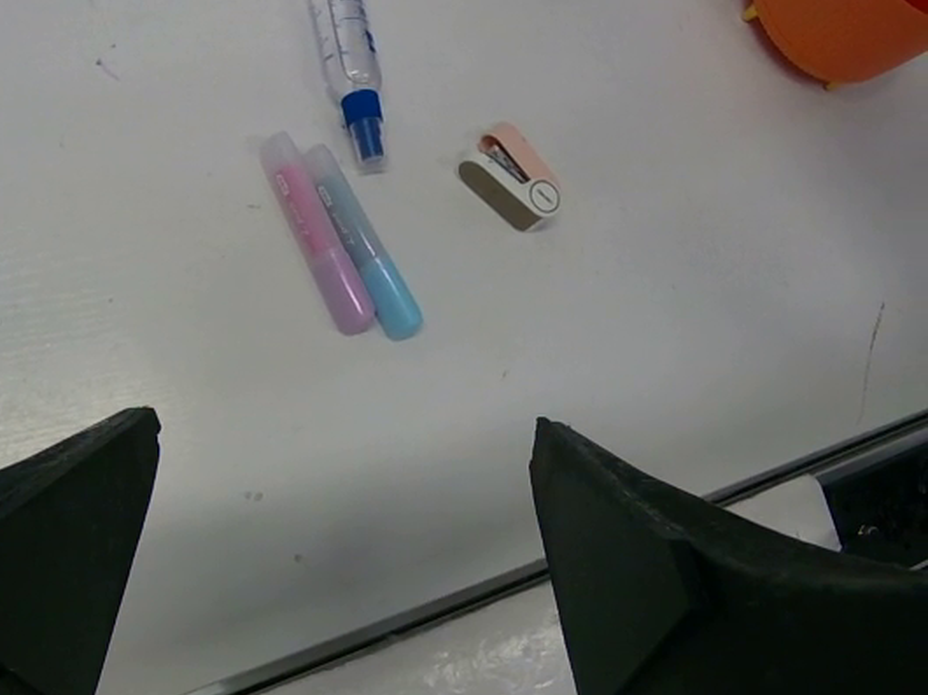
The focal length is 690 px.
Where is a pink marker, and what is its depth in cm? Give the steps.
Location: (345, 294)
Edge pixels: (271, 139), (362, 332)
Span in pixels = √((362 − 271)² + (332 − 139)²) = 213 px
Real span ≈ 11.8 cm
Depth = focal length × real span / span in pixels = 690 × 11.8 / 213 = 38.2 cm
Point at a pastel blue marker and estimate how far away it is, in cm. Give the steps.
Location: (396, 310)
Edge pixels: (315, 147), (410, 336)
Span in pixels = √((410 − 315)² + (336 − 147)²) = 212 px
Real span ≈ 11.9 cm
Depth = focal length × real span / span in pixels = 690 × 11.9 / 212 = 38.7 cm
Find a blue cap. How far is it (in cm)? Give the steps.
Location: (361, 105)
Edge pixels: (359, 90), (370, 166)
Span in pixels = √((370 − 359)² + (166 − 90)²) = 77 px
Real span ≈ 4.3 cm
Depth = focal length × real span / span in pixels = 690 × 4.3 / 77 = 38.5 cm
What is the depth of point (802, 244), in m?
0.502
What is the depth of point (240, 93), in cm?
39.6
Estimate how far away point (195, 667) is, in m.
0.337
